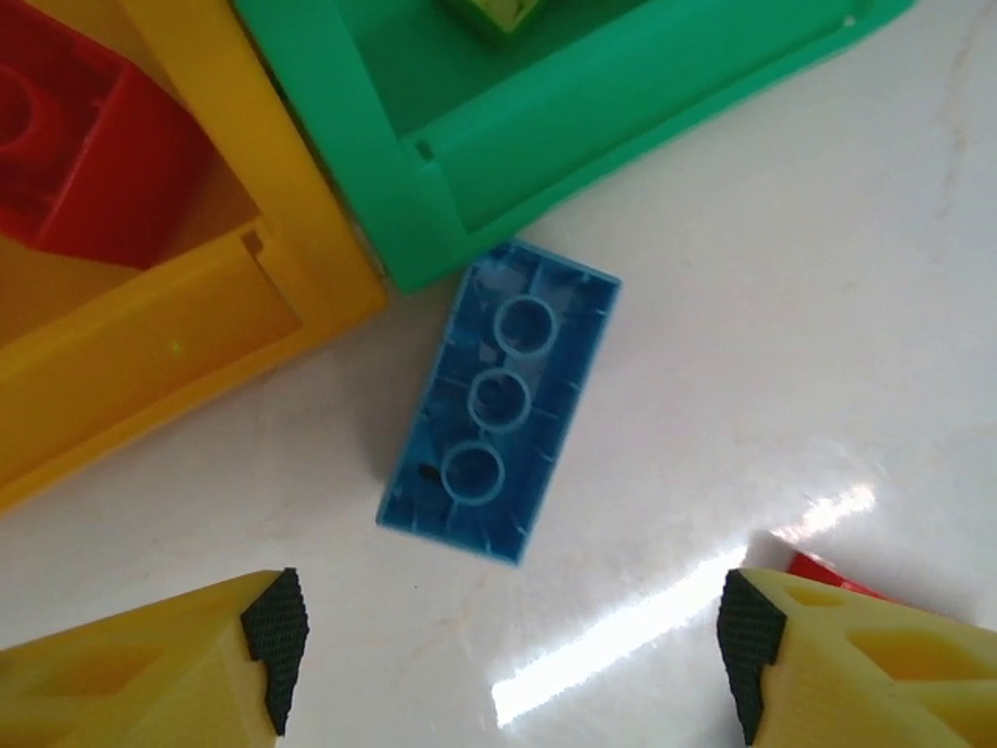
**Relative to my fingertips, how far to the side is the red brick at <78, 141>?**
left 68 mm

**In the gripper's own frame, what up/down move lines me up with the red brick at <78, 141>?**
up 64 mm

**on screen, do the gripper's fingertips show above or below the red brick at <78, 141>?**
below

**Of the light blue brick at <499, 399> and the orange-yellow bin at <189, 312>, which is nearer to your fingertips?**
the light blue brick

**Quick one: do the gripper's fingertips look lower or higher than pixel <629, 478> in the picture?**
lower

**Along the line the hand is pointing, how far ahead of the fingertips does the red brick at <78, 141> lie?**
31 mm

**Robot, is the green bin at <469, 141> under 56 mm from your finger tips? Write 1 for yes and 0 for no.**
0

